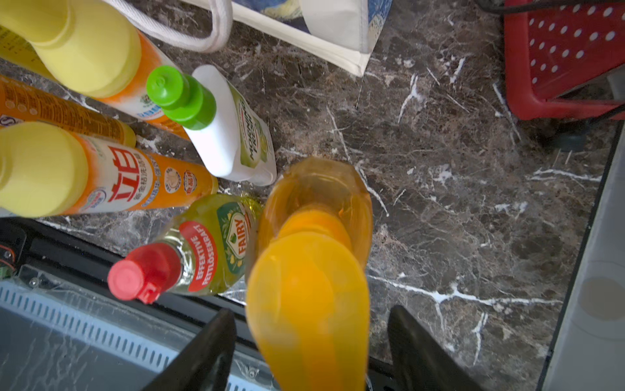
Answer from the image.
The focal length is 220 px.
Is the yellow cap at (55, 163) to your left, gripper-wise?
Yes.
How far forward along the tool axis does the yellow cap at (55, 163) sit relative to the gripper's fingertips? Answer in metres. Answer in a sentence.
The yellow cap at (55, 163) is 0.055 metres ahead.
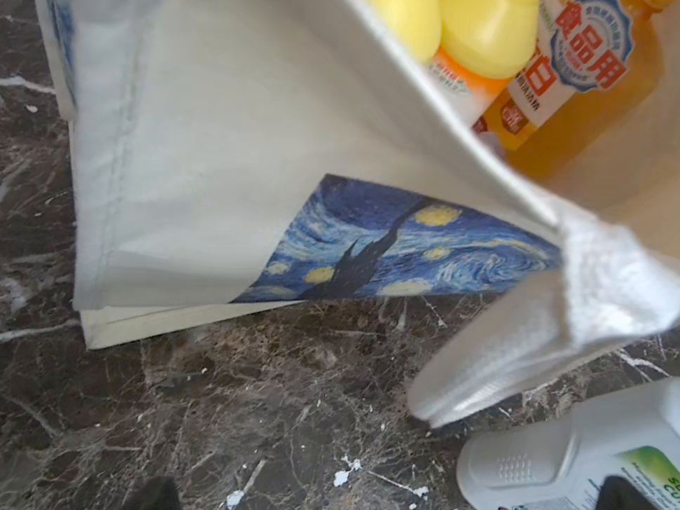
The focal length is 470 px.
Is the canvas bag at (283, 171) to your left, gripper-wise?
Yes.
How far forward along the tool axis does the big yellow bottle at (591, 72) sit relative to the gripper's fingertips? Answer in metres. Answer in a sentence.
The big yellow bottle at (591, 72) is 0.224 metres ahead.
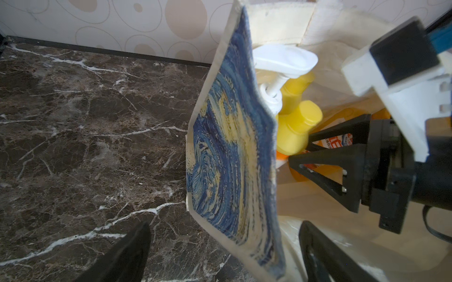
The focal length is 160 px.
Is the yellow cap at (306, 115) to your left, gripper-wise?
No.
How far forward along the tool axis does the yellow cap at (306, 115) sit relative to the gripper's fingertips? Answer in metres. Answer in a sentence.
The yellow cap at (306, 115) is 0.100 metres ahead.
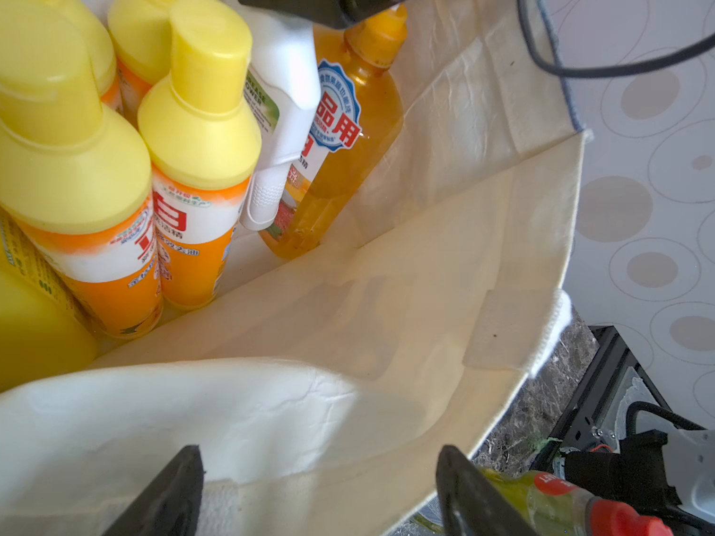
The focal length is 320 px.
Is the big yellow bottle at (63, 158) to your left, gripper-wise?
Yes.
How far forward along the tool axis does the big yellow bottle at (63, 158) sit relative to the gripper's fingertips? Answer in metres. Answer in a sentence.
The big yellow bottle at (63, 158) is 0.045 metres ahead.
